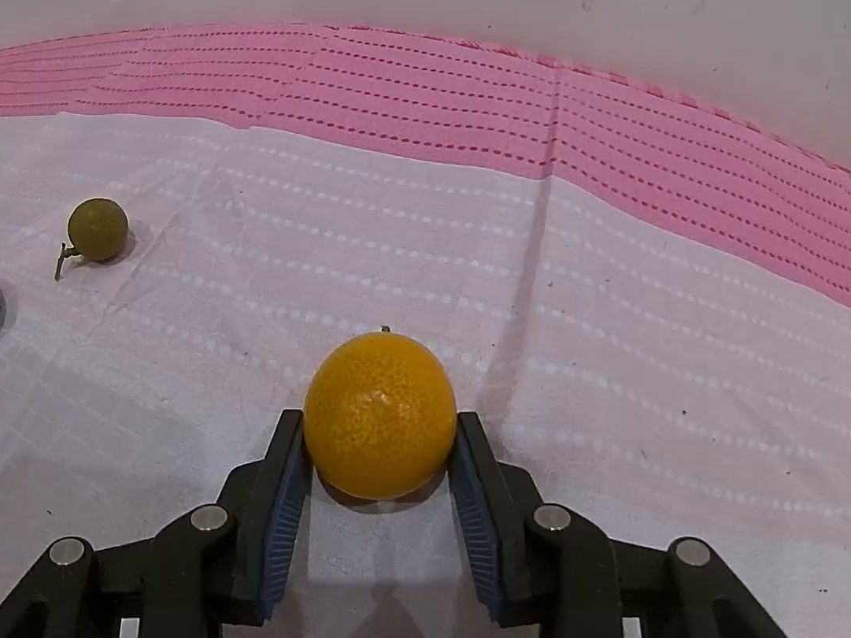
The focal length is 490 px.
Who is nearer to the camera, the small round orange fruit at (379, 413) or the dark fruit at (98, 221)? small round orange fruit
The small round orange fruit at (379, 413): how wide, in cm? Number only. 3.4
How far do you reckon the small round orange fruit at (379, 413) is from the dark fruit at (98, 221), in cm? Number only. 13.2
